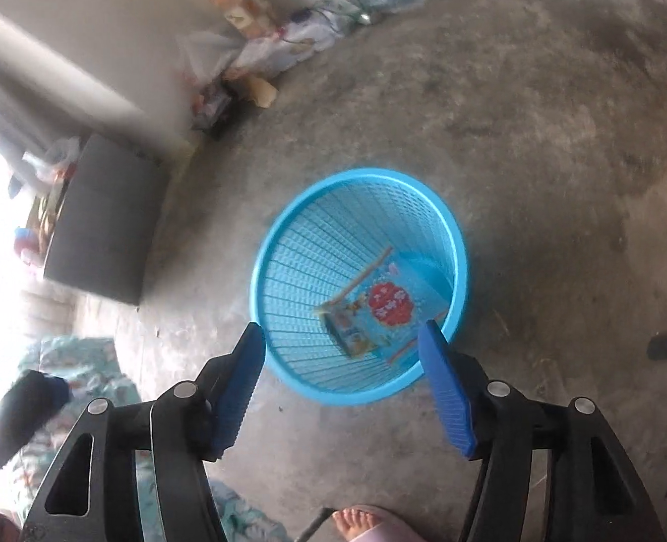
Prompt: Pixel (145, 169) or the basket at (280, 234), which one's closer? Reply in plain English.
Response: The basket at (280, 234) is closer to the camera.

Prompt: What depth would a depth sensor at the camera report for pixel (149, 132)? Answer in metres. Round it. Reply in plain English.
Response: Maybe 0.97 meters.

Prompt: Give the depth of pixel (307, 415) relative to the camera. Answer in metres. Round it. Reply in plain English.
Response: It's roughly 0.57 meters from the lens.

